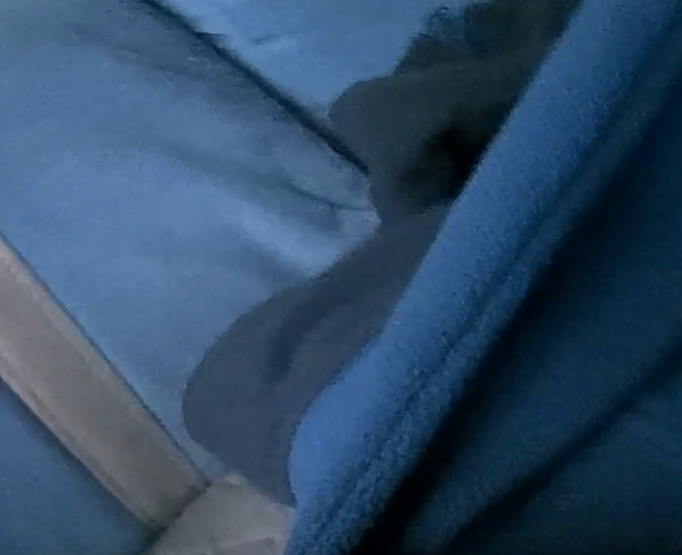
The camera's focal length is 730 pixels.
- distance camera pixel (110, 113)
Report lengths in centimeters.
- 35 cm
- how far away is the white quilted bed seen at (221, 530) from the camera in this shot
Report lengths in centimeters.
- 33 cm
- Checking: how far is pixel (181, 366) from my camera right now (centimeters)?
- 34 cm
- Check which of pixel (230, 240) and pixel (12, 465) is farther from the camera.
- pixel (230, 240)
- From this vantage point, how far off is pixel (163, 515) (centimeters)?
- 35 cm
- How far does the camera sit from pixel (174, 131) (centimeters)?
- 36 cm
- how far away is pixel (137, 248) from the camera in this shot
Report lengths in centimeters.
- 34 cm
